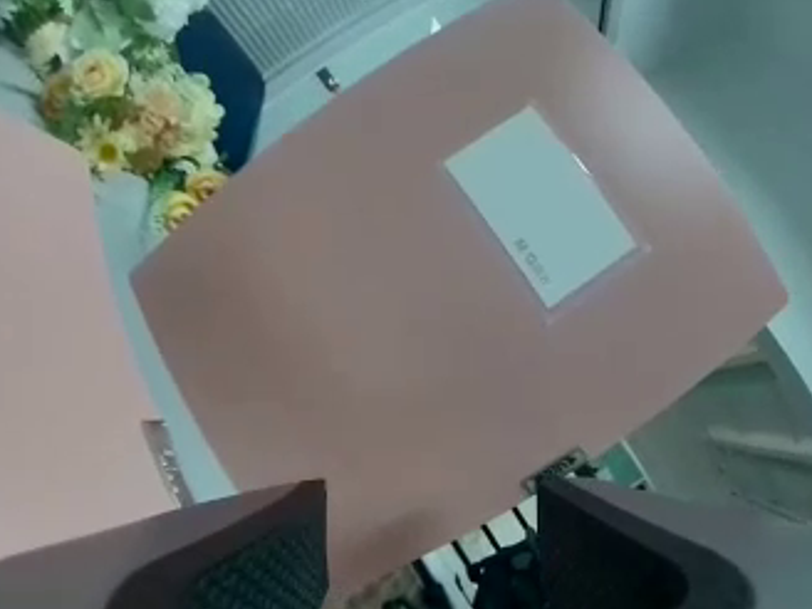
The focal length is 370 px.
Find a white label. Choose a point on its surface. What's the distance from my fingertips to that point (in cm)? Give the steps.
Where the fingertips would meet: at (461, 471), depth ≈ 11.0 cm
White label: at (521, 174), depth ≈ 17.8 cm
Forward = object depth - fingertip depth = 17.8 - 11.0 = 6.8 cm
Right of the fingertips ≈ 3.4 cm
Down from the fingertips ≈ -11.6 cm
Total distance = sqrt(forward^2 + right^2 + down^2) = sqrt(6.8^2 + 3.4^2 + (-11.6)^2) = 13.9 cm
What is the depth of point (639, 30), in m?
1.711
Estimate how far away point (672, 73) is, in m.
1.978
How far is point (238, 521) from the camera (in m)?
0.061
